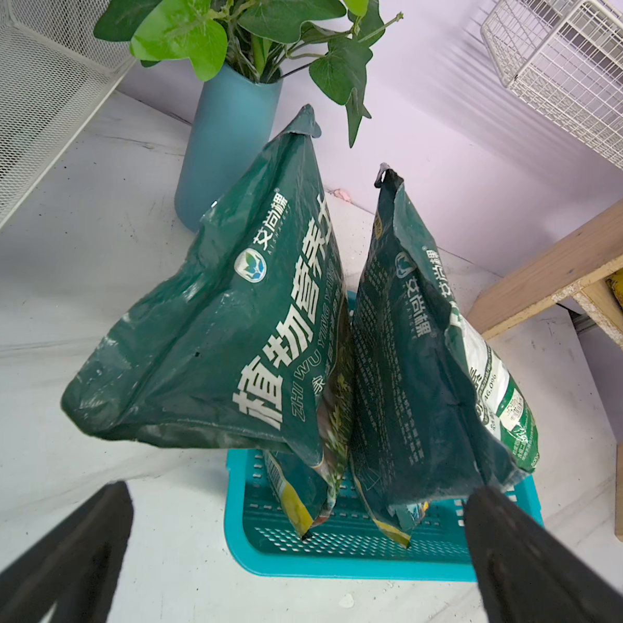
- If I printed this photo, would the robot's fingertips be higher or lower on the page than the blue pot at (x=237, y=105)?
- lower
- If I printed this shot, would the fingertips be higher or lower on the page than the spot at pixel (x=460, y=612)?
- higher
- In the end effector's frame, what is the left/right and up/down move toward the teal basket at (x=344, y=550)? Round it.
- 1 inch to the right, then 9 inches down
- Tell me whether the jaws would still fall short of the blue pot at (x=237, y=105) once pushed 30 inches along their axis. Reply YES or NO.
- NO
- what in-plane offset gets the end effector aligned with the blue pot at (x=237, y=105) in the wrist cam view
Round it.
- 3 inches to the left, then 4 inches up
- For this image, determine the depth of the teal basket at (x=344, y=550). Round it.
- 12 inches
